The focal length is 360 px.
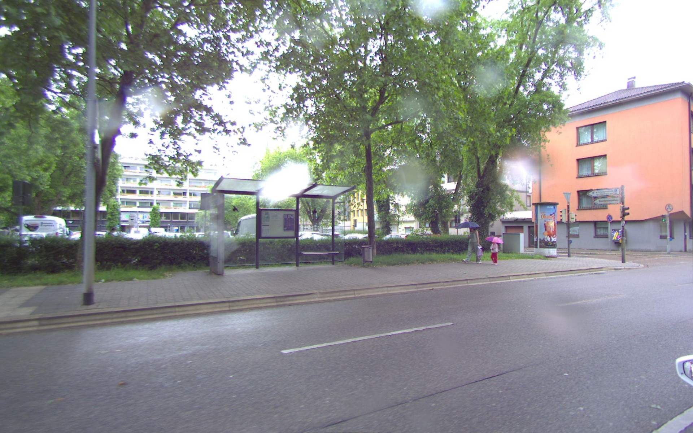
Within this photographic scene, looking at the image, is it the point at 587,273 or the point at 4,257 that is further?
the point at 587,273

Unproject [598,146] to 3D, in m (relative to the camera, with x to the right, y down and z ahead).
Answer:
(21.46, -6.02, 30.54)

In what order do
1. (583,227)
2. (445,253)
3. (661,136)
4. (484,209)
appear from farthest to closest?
(583,227), (661,136), (484,209), (445,253)

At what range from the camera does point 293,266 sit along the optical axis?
12304mm

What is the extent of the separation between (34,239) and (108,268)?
9.45 feet

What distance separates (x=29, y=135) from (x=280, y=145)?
24.6 metres

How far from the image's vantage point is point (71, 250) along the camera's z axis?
1118cm

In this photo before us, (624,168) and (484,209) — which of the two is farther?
(624,168)

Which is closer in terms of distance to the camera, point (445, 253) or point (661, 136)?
point (445, 253)

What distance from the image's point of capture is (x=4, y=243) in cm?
1050

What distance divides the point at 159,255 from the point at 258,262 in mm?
3515

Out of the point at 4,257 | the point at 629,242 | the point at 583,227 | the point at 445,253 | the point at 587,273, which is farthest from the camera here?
the point at 583,227

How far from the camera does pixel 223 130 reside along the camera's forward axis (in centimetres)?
1304

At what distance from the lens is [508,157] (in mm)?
19037

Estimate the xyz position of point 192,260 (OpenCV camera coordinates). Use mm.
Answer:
(-5796, 1465, 13125)

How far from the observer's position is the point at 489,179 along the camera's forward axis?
2107 centimetres

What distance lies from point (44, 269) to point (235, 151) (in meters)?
6.96

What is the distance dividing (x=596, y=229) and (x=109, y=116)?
35.9 m

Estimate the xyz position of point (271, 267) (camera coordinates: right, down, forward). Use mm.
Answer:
(-2532, 1536, 11626)

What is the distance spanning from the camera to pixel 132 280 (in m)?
8.88

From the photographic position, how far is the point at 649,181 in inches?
1089

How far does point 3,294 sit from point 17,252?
5106mm

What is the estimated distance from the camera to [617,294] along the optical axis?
8.35m
